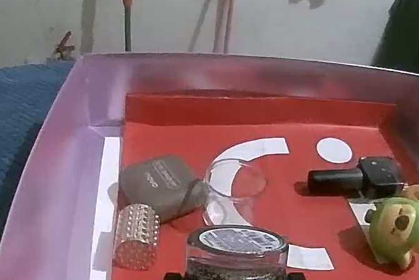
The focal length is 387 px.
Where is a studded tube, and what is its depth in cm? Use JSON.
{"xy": [137, 236], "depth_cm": 20.4}
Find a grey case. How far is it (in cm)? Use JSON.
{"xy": [160, 187], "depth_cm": 24.7}
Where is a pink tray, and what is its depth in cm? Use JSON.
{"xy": [48, 212], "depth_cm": 19.8}
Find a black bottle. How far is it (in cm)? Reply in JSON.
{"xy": [354, 178], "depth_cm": 28.5}
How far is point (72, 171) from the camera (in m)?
0.263
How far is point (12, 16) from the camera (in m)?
1.194
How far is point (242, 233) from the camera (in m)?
0.119
